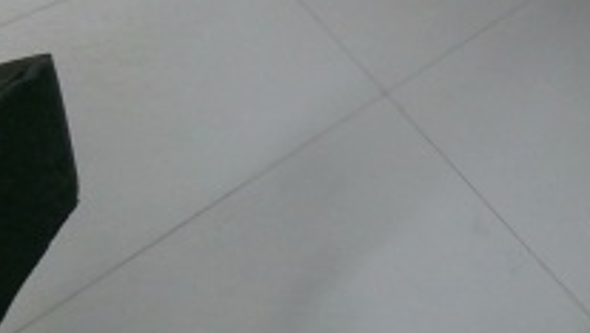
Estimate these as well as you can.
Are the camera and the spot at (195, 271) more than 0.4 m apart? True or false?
false

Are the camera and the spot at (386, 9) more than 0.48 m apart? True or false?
false

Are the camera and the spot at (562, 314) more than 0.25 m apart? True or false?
false

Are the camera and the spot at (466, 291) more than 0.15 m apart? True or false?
true

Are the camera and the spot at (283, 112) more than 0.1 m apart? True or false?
true

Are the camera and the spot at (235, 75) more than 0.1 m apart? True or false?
true

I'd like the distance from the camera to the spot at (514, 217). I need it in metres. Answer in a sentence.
The photo places the spot at (514, 217) at a depth of 0.21 m.

